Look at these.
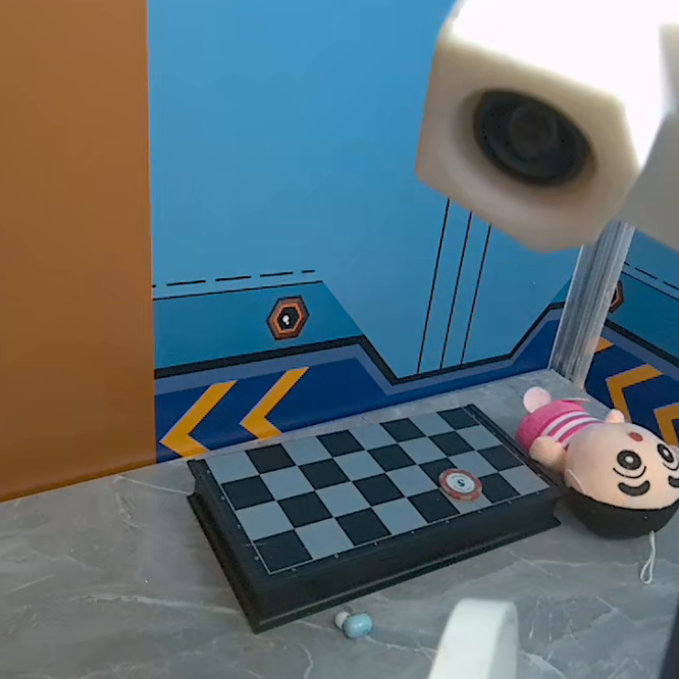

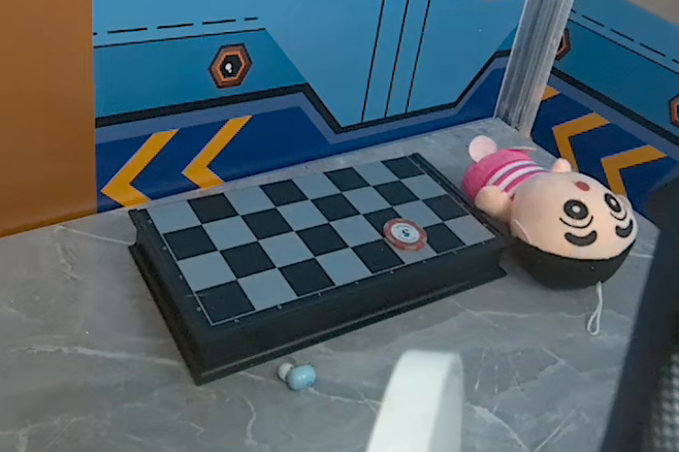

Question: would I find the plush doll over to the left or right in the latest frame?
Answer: right

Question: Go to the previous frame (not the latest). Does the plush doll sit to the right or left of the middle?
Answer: right

